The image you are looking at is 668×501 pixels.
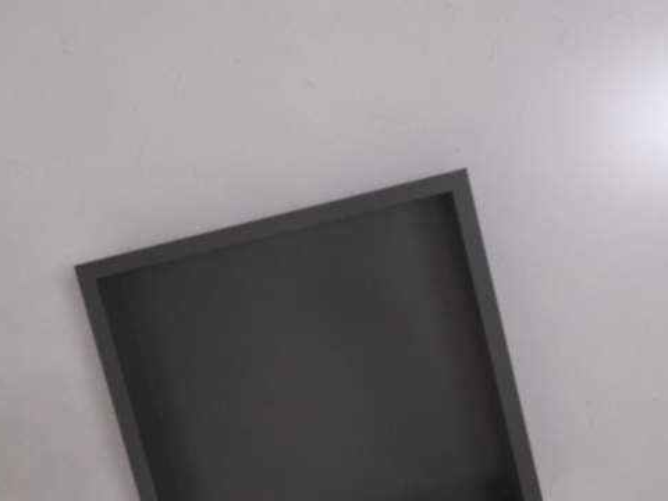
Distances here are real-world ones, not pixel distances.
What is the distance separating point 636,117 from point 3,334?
0.283m

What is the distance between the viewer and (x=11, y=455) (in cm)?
25.7

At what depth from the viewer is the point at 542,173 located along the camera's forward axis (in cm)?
23.7

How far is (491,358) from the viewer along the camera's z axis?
21.9 cm

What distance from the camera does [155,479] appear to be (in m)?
0.232

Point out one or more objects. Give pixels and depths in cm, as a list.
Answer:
- tray (316, 356): 24.4 cm

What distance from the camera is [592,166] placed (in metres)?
0.236

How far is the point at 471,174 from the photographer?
238 mm

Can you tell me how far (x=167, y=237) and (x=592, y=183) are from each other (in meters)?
0.179

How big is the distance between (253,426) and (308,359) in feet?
0.124

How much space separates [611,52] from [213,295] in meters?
0.191

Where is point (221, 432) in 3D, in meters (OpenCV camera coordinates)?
(-0.048, 0.078, 0.249)

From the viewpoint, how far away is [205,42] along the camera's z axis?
0.783 ft

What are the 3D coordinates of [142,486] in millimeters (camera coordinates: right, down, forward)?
(-76, 94, 230)

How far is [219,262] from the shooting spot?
0.796 ft
